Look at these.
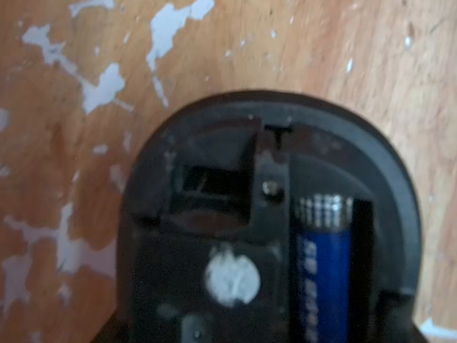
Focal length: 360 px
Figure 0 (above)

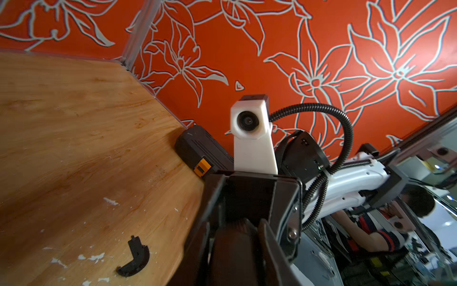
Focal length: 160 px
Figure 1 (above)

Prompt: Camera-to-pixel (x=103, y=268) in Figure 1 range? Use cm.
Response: 25.4 centimetres.

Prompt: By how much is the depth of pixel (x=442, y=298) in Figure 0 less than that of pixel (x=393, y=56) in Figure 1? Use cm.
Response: 37.1 centimetres.

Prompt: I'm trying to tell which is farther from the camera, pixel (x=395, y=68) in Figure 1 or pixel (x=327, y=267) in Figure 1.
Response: Pixel (x=327, y=267) in Figure 1.

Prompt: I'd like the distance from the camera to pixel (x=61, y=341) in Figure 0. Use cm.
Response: 13.6 centimetres.

